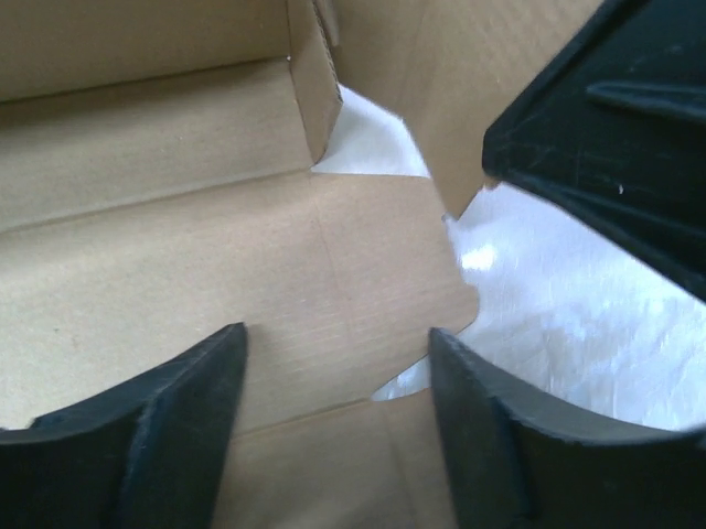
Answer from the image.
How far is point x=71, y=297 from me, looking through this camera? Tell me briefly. 15.1cm.
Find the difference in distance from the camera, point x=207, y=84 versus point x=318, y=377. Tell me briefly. Around 2.8cm deeper.
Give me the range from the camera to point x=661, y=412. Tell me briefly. I'd say 15.1cm.
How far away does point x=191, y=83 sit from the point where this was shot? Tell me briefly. Around 17.6cm.
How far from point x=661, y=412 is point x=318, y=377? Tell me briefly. Best guess: 12.2cm.
